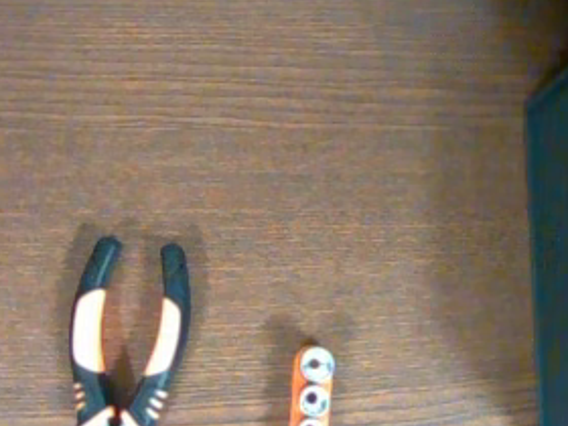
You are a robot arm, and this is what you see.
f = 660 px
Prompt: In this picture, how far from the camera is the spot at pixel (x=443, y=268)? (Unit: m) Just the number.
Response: 0.343

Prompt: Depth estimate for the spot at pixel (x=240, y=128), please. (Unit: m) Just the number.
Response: 0.351

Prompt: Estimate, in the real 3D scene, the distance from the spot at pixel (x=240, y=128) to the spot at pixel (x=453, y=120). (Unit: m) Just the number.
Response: 0.116

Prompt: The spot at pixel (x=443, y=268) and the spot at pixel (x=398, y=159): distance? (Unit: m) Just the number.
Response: 0.062

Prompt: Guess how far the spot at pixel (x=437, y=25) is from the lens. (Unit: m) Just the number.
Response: 0.370

